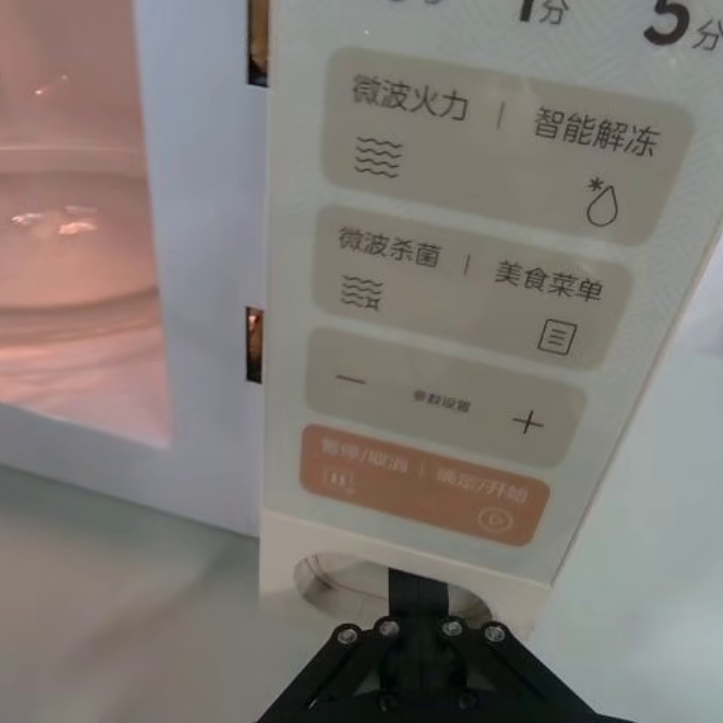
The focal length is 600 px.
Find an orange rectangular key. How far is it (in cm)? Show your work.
Pixel: (425, 482)
Endpoints: (301, 456), (541, 516)
Apparent size = √((541 − 301)² + (516 − 456)²) = 247 px
Physical size ≈ 5.9 cm
Depth = focal length × physical size ÷ apparent size = 600 × 5.9 ÷ 247 = 14.3 cm
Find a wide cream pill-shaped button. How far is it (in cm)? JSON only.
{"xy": [335, 579], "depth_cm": 17.0}
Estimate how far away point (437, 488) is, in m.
0.140
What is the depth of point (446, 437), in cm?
13.1
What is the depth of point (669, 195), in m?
0.096
